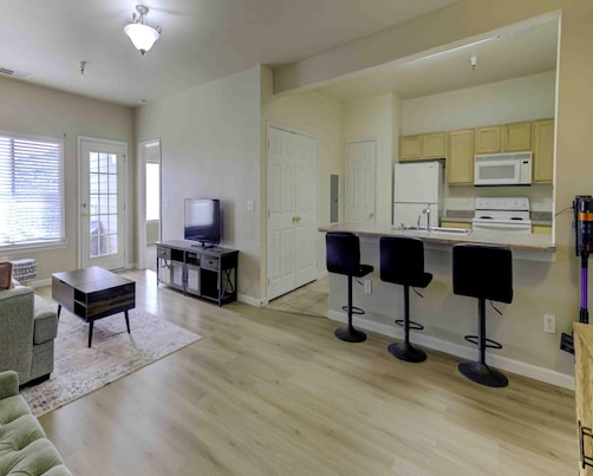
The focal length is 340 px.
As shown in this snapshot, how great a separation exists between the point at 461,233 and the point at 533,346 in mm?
1044

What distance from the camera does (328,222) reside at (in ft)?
19.1

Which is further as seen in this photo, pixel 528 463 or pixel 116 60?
pixel 116 60

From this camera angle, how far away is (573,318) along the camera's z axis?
256 centimetres

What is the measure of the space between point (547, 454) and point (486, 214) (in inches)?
154

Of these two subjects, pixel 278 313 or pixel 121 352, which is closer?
pixel 121 352

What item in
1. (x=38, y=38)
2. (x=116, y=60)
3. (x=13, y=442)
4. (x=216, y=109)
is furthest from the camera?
(x=216, y=109)

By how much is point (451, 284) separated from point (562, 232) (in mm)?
830

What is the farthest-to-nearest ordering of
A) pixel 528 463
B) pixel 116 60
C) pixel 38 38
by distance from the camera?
pixel 116 60 → pixel 38 38 → pixel 528 463

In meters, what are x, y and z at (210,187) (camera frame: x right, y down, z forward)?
(-1.24, -0.72, 4.71)

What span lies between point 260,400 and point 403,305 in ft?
5.50

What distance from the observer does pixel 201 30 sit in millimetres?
3151

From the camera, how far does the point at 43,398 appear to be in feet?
6.95

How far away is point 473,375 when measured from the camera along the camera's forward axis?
2.64 metres

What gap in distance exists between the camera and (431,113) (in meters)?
5.62

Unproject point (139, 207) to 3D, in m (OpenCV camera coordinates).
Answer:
(-2.89, -0.56, 5.95)

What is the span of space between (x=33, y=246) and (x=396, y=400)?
17.1ft

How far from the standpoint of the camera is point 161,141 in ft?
17.7

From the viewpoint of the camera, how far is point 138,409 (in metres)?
2.09

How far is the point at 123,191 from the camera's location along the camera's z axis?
5835 mm

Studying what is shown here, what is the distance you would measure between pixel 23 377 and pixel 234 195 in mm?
2924

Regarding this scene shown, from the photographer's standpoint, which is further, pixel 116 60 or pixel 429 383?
pixel 116 60

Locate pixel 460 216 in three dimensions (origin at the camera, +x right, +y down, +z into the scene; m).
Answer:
(2.54, -0.33, 5.52)
